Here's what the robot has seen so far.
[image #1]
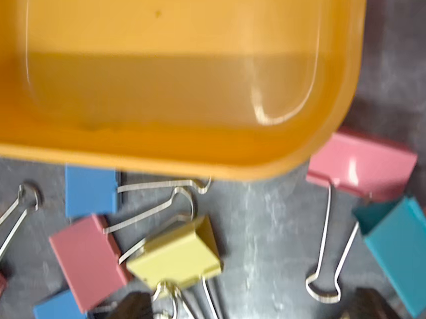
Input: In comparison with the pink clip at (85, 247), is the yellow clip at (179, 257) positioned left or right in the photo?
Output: Right
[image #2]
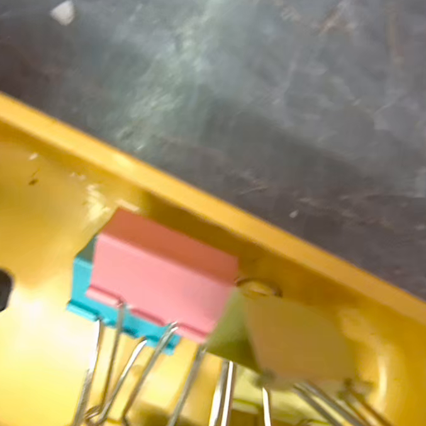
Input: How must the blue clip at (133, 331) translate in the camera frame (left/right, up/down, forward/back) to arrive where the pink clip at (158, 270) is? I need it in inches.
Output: 0.6 inches right, then 1.0 inches up, then 1.5 inches back
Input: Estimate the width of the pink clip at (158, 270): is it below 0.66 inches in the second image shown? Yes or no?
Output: No
